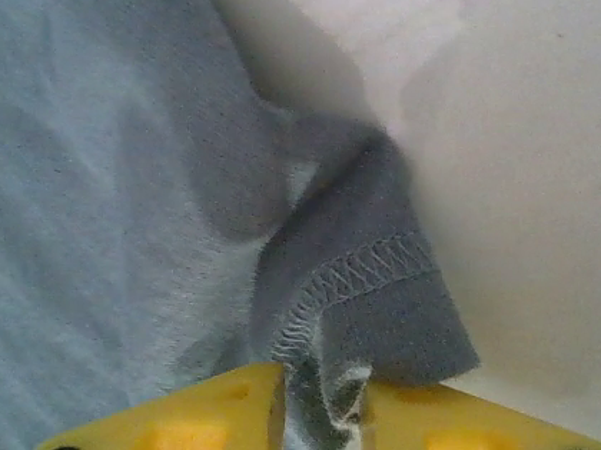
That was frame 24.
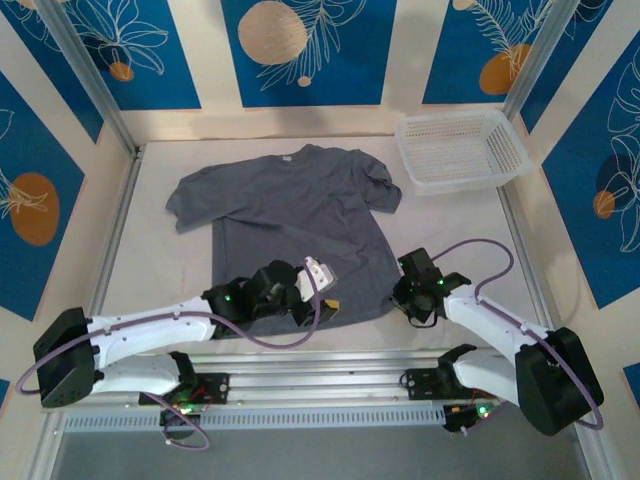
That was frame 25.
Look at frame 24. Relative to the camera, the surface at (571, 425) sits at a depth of 9.5 centimetres.
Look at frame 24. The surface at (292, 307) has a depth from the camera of 9.7 centimetres.
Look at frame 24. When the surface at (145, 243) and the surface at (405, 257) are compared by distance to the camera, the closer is the surface at (405, 257).
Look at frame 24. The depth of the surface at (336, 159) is 9.2 centimetres.
